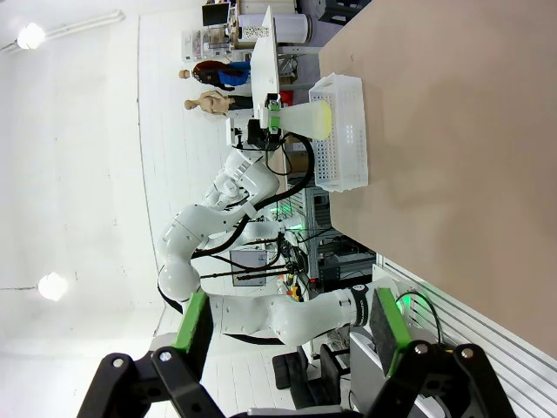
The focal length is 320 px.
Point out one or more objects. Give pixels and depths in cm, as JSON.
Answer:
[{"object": "flask", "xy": [311, 119], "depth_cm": 78.6}]

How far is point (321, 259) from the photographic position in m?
2.290

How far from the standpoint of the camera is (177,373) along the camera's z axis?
3.86 inches

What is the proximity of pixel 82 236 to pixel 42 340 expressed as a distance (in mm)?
1802

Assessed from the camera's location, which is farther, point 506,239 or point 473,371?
point 506,239

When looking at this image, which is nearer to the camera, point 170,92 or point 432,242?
point 432,242

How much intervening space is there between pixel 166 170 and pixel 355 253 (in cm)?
331.2

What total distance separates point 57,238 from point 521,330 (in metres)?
5.411

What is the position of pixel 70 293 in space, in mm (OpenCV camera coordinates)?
(-3471, 1309, 4225)

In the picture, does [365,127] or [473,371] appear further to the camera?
[365,127]

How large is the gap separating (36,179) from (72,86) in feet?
5.125

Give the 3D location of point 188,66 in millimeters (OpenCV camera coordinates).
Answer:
(-1440, -2265, 4341)

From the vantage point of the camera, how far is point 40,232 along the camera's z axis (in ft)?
13.048

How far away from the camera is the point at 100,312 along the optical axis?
4406 millimetres

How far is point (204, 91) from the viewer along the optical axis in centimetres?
440.8

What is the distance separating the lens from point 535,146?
11.12 inches

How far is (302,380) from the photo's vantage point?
274.1 cm

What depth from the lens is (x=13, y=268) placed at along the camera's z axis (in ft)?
12.541
